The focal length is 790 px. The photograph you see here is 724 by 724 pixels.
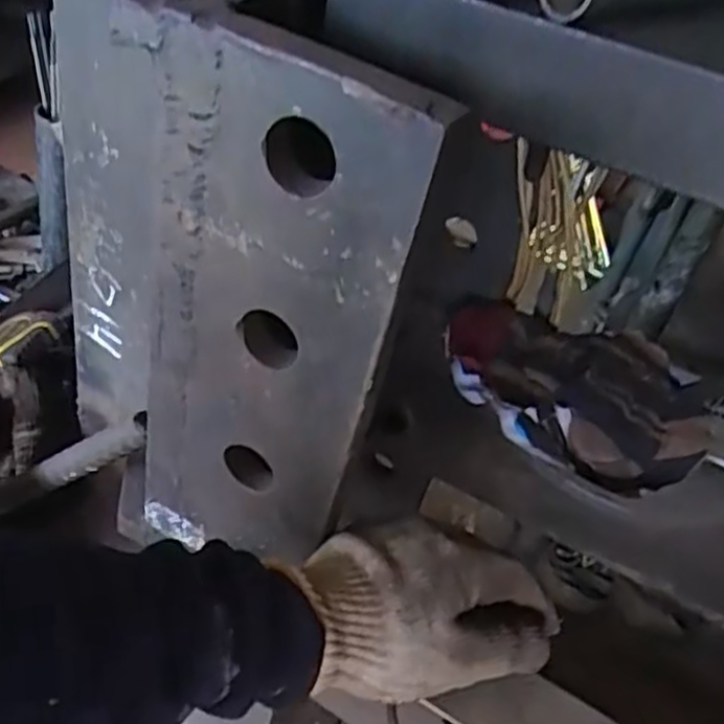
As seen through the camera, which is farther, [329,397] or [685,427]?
[685,427]

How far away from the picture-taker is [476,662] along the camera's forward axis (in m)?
0.383

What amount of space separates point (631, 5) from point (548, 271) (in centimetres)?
33.3

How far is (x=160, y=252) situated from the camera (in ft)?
1.232

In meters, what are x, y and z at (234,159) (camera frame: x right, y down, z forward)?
(-0.052, -0.083, 0.321)

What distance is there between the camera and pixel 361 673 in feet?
1.227

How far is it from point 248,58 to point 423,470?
51.4cm

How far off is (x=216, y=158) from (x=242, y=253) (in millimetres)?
43

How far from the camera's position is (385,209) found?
29.9cm

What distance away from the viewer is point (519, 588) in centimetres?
42.6

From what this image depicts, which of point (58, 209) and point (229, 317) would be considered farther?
point (58, 209)

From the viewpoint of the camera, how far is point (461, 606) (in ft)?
1.291

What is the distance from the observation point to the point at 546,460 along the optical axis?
1.757 feet

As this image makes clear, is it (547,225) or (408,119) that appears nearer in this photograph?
(408,119)

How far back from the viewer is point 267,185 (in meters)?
0.319

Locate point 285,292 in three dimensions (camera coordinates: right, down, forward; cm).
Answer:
(-3.4, -3.0, 34.7)

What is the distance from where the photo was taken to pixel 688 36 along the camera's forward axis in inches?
13.19

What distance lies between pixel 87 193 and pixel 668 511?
1.487 feet

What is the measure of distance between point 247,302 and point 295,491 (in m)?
0.111

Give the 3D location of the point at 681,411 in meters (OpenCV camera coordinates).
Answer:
(0.229, 0.036, 0.611)

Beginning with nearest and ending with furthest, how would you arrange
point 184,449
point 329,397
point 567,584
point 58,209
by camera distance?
1. point 329,397
2. point 184,449
3. point 58,209
4. point 567,584

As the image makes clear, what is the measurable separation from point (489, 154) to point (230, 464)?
31.6 centimetres

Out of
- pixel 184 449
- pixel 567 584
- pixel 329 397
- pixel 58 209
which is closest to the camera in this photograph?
pixel 329 397
